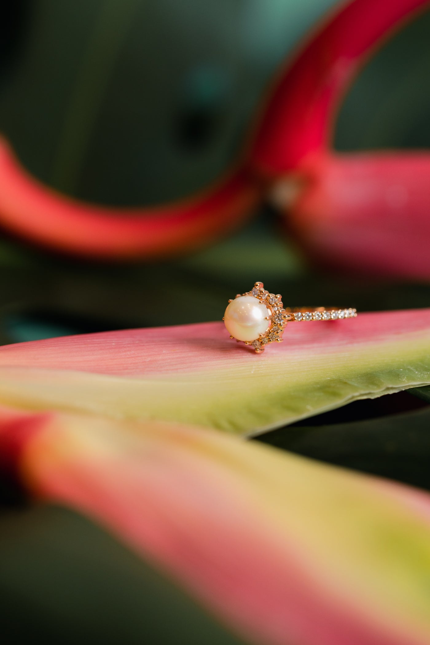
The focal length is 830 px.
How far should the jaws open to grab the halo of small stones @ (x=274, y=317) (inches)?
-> 0.4 inches.
